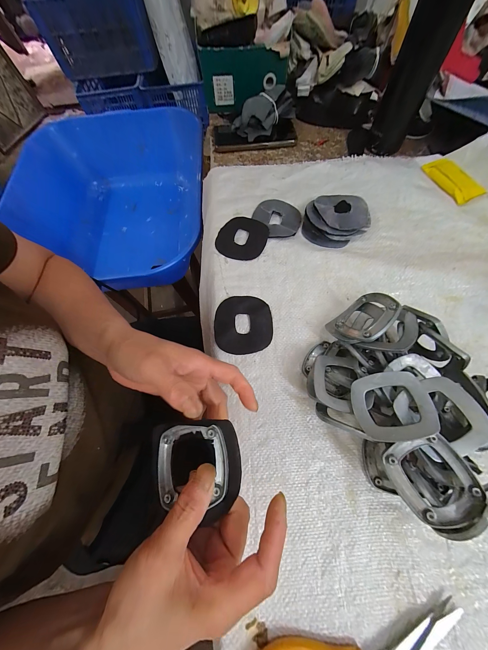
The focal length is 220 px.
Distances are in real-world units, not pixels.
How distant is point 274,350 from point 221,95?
547 millimetres

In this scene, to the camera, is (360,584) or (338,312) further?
(338,312)

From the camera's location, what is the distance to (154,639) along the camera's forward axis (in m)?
0.123

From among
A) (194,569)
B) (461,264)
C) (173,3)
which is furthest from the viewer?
(173,3)

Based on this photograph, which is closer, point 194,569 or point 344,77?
point 194,569

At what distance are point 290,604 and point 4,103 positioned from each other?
112.07 inches

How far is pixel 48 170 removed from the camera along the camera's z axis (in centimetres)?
71.2

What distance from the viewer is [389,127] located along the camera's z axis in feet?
1.341

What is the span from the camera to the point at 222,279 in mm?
328

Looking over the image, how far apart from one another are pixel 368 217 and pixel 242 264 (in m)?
0.210

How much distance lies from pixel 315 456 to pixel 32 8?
219.2 cm

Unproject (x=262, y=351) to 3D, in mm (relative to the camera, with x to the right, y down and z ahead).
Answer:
(24, 34, 282)

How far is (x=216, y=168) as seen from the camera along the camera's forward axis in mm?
417

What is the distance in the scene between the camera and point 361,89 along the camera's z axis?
488 millimetres

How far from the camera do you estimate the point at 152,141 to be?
2.352 ft

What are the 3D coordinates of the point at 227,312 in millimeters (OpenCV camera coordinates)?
(-22, -17, 301)

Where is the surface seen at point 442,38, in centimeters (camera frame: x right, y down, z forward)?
(28.1, -40.7, 31.9)

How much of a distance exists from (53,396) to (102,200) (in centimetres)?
84.6

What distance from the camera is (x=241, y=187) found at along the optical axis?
15.59 inches

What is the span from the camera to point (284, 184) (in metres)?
0.406

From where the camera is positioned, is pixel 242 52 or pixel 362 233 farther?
pixel 242 52

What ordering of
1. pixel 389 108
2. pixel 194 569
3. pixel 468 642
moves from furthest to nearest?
pixel 389 108
pixel 468 642
pixel 194 569

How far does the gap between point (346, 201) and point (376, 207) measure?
2.90 inches
